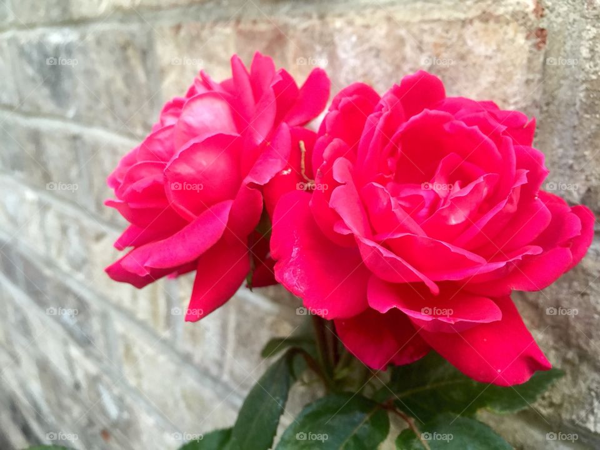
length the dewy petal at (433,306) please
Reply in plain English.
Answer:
Around 3.4 cm long.
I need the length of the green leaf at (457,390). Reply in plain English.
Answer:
close to 5.9 cm
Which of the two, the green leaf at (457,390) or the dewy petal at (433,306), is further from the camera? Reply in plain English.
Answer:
The green leaf, by depth.
